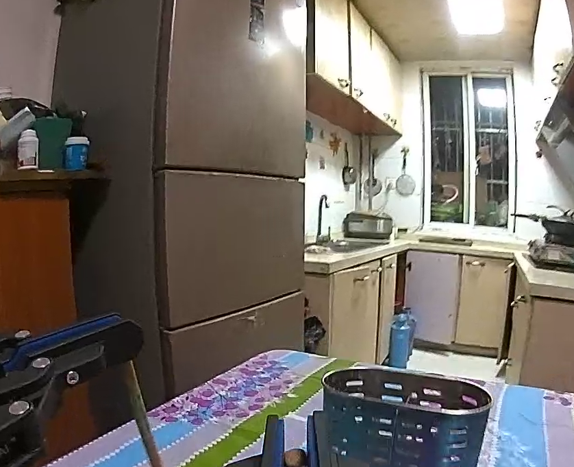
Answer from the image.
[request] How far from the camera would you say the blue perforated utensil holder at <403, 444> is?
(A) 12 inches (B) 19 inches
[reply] (A)
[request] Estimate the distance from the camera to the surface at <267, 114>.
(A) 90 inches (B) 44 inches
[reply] (B)
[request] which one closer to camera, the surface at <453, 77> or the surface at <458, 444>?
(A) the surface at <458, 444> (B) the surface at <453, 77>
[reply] (A)
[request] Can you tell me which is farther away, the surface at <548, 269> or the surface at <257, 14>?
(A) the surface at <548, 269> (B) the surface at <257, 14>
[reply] (A)
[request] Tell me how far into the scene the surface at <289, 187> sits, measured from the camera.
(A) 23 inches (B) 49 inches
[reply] (B)
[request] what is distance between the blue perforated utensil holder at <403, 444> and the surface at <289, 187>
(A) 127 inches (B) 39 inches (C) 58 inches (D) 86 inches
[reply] (B)
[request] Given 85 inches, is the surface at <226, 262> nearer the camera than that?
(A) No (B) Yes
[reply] (B)
